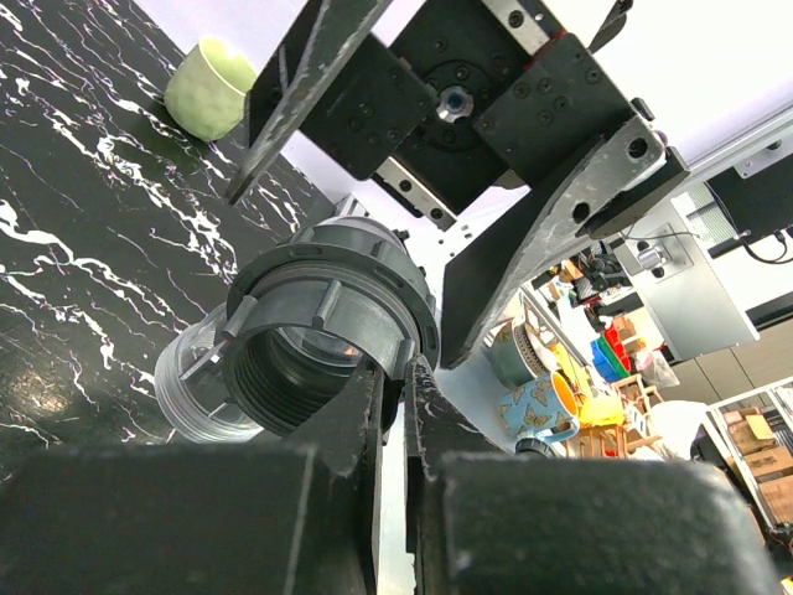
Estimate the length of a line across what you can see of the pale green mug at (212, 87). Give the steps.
Physical size ≈ 11.9 cm
Edge pixels: (185, 130), (237, 51)
Apparent size = √((237 − 185)² + (130 − 51)²) = 95 px
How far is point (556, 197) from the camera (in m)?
0.183
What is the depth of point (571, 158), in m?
0.191
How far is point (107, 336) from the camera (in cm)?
38.0
